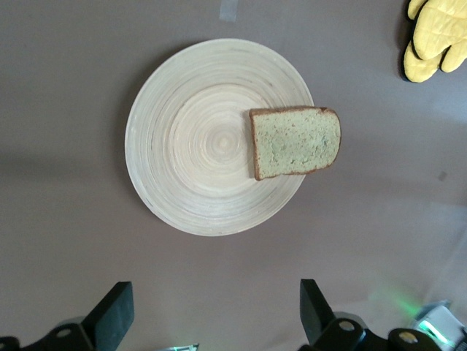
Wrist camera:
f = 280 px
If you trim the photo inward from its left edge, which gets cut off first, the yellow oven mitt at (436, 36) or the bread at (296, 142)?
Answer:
the bread
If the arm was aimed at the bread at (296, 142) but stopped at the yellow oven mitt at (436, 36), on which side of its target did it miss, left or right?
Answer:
right
